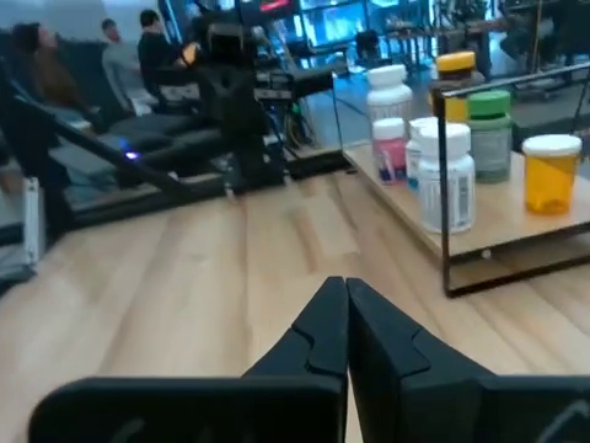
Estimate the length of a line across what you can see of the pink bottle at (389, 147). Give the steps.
Real size: about 7.9 cm
Endpoints: (389, 118), (389, 182)
Size in the image = 182 - 118 = 64 px
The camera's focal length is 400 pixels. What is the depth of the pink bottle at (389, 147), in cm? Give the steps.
Depth = focal length * real size / size in the image = 400 * 7.9 / 64 = 49.4 cm
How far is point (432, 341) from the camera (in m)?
0.070
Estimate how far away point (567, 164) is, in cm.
34.7
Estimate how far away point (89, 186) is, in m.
0.757
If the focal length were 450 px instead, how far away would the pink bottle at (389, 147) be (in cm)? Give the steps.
Depth = focal length * real size / size in the image = 450 * 7.9 / 64 = 55.5 cm
